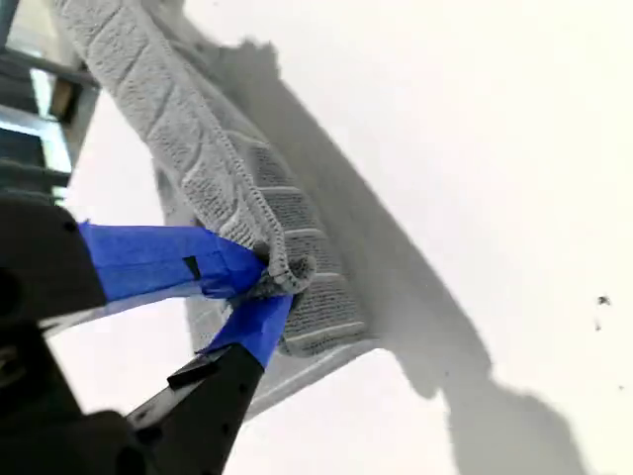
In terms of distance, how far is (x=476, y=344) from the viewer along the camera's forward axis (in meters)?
0.186

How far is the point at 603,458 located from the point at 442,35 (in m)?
0.187

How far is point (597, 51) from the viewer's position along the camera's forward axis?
16.4cm

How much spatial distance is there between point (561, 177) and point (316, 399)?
16.5 centimetres

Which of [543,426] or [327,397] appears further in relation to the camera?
[327,397]

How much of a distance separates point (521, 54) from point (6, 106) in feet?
9.191

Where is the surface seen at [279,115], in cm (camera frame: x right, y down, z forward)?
(-2.8, -8.4, 30.8)

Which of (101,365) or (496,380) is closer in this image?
(496,380)

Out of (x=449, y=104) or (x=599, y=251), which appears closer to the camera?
(x=599, y=251)

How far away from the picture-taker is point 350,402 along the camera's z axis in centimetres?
23.1

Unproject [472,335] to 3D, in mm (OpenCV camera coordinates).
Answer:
(64, 41, 188)

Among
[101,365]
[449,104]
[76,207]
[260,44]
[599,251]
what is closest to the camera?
[599,251]

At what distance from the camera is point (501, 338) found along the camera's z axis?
0.179 m

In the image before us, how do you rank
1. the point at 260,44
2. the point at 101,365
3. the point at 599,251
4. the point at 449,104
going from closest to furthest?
the point at 599,251, the point at 449,104, the point at 260,44, the point at 101,365

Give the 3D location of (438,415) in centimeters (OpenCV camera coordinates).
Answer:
(5.1, 7.7, 19.5)

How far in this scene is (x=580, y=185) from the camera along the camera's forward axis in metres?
0.165

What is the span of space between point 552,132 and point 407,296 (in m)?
0.093

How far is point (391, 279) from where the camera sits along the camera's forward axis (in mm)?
222

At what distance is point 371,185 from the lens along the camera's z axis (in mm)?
239

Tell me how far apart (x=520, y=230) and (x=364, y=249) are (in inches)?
3.22

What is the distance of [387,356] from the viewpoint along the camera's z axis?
0.218m

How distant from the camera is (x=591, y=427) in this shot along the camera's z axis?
153mm

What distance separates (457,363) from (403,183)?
89mm
